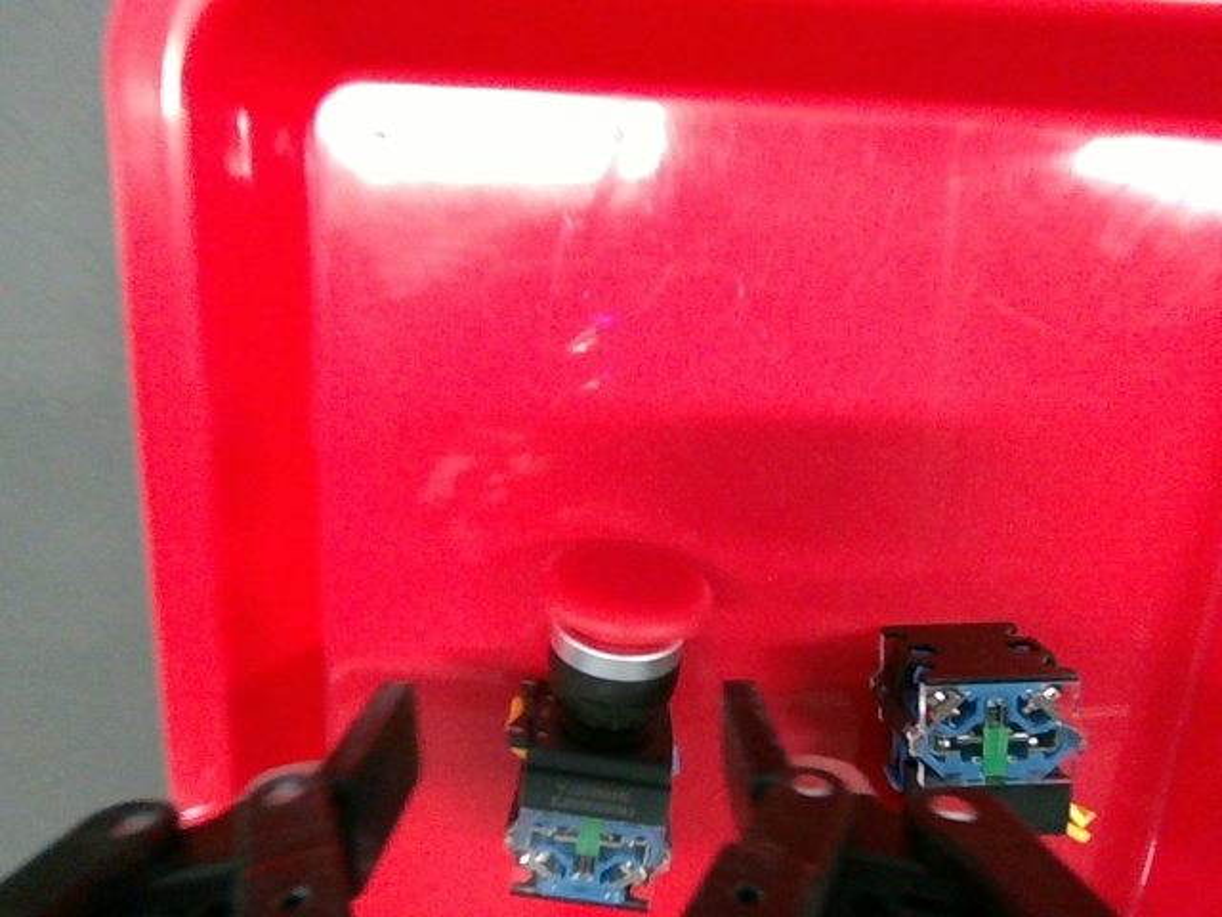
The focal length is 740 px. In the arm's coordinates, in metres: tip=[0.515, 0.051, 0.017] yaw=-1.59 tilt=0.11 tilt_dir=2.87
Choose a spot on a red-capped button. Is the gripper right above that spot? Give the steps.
Red-capped button: pixel (608, 726)
Going straight down, the gripper lands at: (570, 746)
Offset right in the picture ≈ 0.009 m
Offset up in the picture ≈ 0.005 m
Picture right, in the arm's axes = (cos(yaw), sin(yaw)) = (cos(-1.59), sin(-1.59)) = (-0.019, -1.000)
Picture up, in the arm's axes = (-sin(yaw), cos(yaw)) = (1.000, -0.019)
Move = offset right · picture right + offset up · picture up = 0.009 · (-0.019, -1.000) + 0.005 · (1.000, -0.019) = (0.005, -0.009) m
Goal = tip + move = (0.515, 0.051) + (0.005, -0.009) = (0.520, 0.042) m
Distance to move = √(0.005² + (-0.009)²) = 0.010 m
Lined up (within 0.02 m)? 0.010 < 0.02, so yes
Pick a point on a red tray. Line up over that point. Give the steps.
Red tray: pixel (210, 383)
Going straight down, the gripper lands at: (570, 746)
Offset right in the picture ≈ -0.070 m
Offset up in the picture ≈ 0.082 m
Picture right, in the arm's axes = (cos(yaw), sin(yaw)) = (cos(-1.59), sin(-1.59)) = (-0.019, -1.000)
Picture up, in the arm's axes = (-sin(yaw), cos(yaw)) = (1.000, -0.019)
Move = offset right · picture right + offset up · picture up = -0.070 · (-0.019, -1.000) + 0.082 · (1.000, -0.019) = (0.083, 0.068) m
Goal = tip + move = (0.515, 0.051) + (0.083, 0.068) = (0.598, 0.119) m
Distance to move = √(0.083² + 0.068²) = 0.107 m
Lined up to begin with (within 0.02 m)? 0.107 ≥ 0.02, so no
